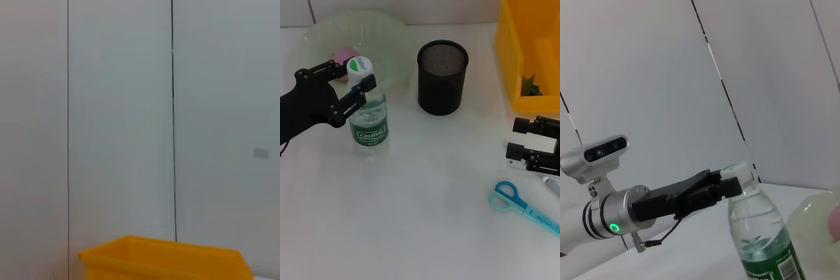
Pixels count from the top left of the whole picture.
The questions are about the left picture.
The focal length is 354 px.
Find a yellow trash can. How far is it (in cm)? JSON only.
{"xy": [165, 259], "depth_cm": 56.2}
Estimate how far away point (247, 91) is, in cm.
81.1
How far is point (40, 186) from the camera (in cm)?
52.5
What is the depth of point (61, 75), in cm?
57.2
